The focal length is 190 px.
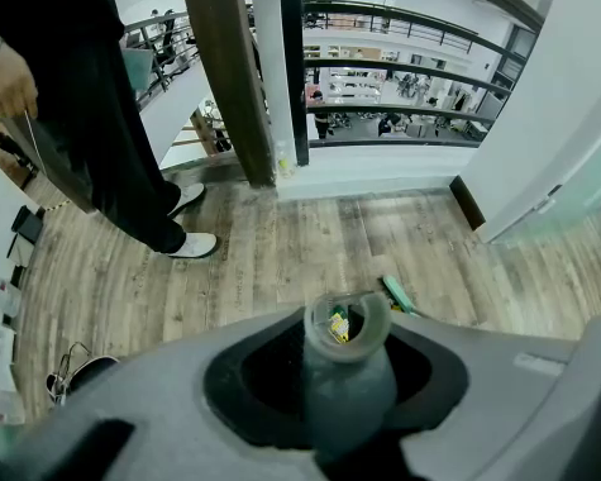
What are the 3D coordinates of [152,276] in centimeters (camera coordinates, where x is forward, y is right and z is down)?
(87.5, -75.7, 19.9)

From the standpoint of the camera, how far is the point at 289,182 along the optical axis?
0.929 m

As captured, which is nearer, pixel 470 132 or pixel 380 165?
pixel 380 165

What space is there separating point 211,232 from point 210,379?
0.995 metres

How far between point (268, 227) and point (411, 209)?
2.473 ft

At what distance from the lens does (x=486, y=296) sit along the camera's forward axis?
66.2 cm

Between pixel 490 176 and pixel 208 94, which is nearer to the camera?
pixel 490 176

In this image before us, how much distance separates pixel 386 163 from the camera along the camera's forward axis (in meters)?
0.920

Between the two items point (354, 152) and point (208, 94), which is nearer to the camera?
point (354, 152)

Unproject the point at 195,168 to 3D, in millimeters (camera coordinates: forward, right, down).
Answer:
(1184, -726, -468)

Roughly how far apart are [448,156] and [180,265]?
1.641 m

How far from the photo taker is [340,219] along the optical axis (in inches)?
36.22

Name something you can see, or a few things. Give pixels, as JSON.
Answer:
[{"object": "dustpan", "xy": [346, 324]}]

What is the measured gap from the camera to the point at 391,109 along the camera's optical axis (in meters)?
0.659

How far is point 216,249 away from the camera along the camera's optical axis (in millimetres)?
908

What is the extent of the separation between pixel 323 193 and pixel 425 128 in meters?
5.011

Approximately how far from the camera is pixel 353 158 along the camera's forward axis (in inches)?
37.30

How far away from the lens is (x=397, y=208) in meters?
0.920
